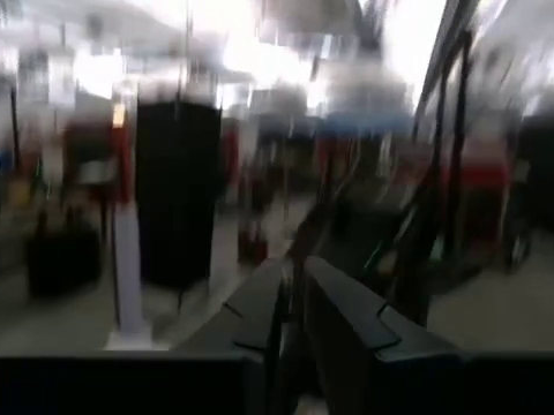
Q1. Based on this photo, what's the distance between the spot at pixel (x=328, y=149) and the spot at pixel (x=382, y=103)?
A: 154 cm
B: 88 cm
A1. B

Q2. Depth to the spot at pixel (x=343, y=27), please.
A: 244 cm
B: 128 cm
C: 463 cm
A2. C

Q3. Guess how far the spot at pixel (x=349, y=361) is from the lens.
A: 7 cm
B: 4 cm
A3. A

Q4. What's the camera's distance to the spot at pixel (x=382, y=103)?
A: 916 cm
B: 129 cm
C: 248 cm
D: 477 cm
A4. D

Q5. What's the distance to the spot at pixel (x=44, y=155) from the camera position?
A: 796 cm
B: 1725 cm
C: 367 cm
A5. C

